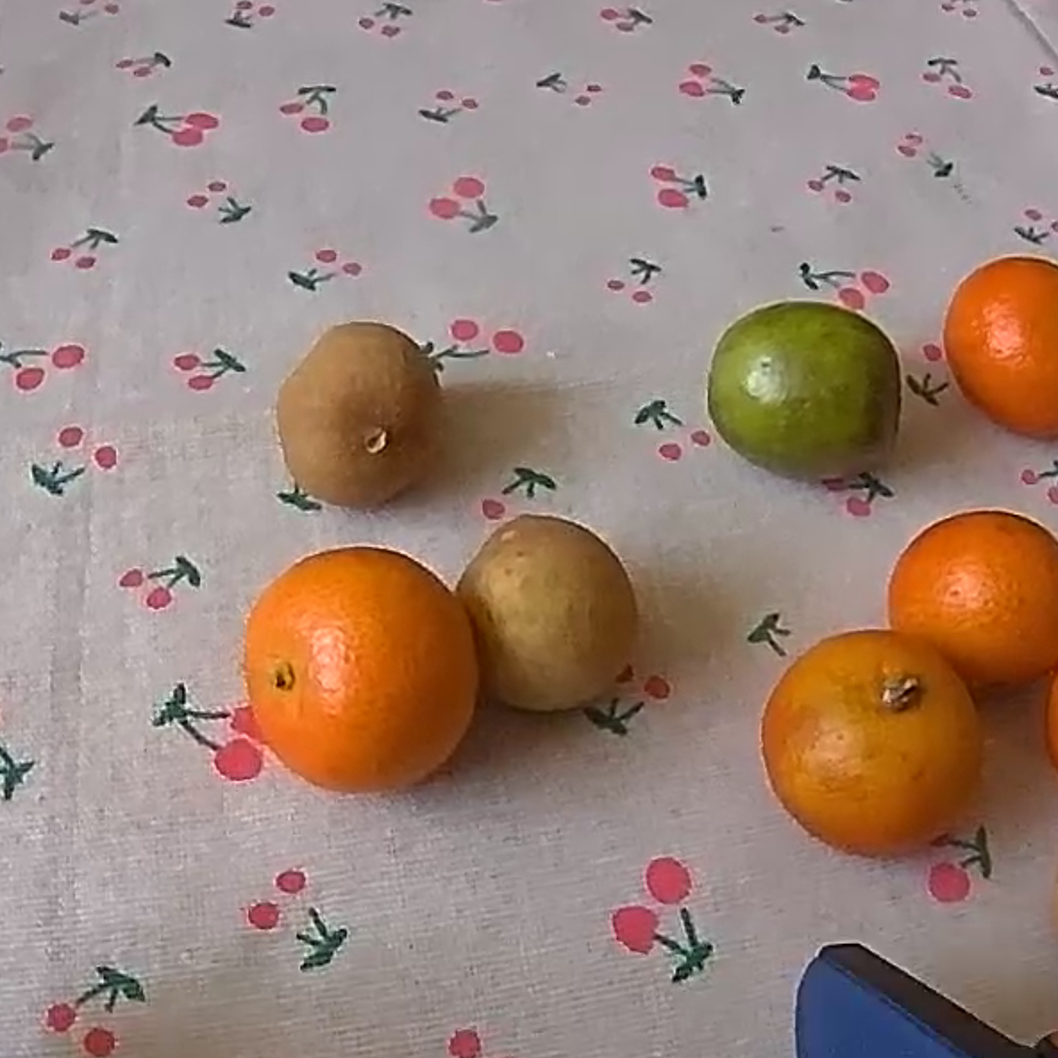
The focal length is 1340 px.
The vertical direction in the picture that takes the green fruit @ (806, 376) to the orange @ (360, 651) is down.
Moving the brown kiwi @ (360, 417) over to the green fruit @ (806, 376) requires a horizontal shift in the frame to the right.
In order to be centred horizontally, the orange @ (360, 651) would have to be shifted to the right.
